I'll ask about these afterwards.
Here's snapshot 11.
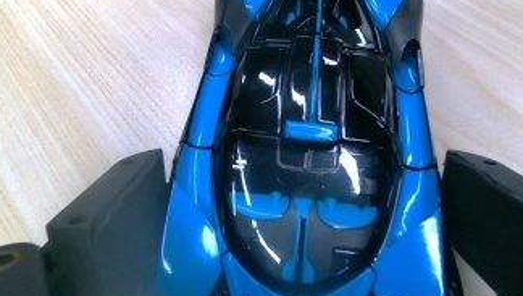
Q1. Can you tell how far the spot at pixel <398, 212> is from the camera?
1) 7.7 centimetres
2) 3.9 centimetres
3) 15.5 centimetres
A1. 1) 7.7 centimetres

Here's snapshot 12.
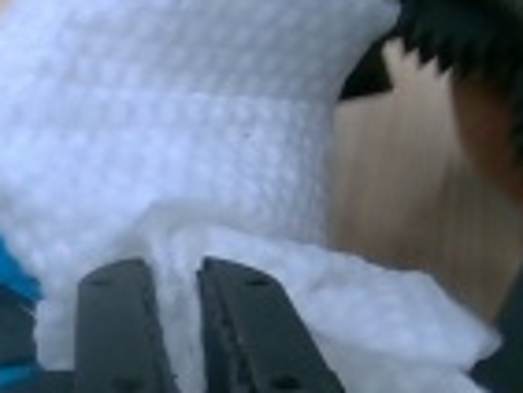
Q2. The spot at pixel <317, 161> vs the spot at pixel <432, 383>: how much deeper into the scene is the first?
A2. 2.2 centimetres

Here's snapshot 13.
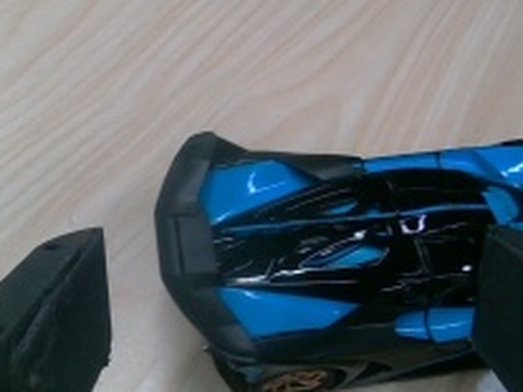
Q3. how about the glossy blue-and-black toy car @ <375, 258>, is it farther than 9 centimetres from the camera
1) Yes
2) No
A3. 1) Yes

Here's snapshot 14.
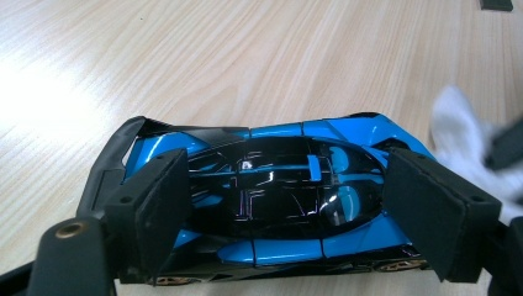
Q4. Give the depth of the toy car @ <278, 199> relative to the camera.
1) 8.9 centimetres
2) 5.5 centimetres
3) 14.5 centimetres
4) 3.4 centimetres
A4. 1) 8.9 centimetres

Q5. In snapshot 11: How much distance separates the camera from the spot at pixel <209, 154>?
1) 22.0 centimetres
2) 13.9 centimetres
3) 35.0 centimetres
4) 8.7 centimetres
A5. 4) 8.7 centimetres

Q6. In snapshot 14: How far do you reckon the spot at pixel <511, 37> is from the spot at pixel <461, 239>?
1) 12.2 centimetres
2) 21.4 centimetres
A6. 2) 21.4 centimetres

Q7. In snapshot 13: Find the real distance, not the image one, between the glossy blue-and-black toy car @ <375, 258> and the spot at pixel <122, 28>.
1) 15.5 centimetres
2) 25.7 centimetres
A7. 1) 15.5 centimetres

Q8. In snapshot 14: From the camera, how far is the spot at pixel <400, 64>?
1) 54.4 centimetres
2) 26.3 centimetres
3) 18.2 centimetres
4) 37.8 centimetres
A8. 3) 18.2 centimetres

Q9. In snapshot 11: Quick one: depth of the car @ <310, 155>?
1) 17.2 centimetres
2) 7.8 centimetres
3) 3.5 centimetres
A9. 2) 7.8 centimetres

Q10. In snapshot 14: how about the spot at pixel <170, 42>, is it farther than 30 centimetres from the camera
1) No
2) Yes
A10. 1) No

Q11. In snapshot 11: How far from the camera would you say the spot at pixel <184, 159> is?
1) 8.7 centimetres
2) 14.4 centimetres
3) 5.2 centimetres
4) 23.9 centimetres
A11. 1) 8.7 centimetres

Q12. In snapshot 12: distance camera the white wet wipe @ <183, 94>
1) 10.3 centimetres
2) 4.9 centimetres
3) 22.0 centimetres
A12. 1) 10.3 centimetres

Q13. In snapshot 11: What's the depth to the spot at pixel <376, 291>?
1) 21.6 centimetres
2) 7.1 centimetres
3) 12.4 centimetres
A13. 2) 7.1 centimetres

